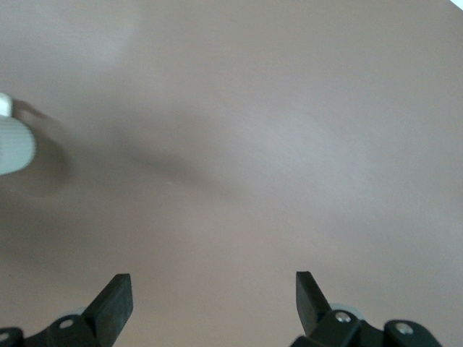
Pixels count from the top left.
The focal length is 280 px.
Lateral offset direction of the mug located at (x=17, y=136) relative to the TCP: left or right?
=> left
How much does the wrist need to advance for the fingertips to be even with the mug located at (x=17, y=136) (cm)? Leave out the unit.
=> 19.9
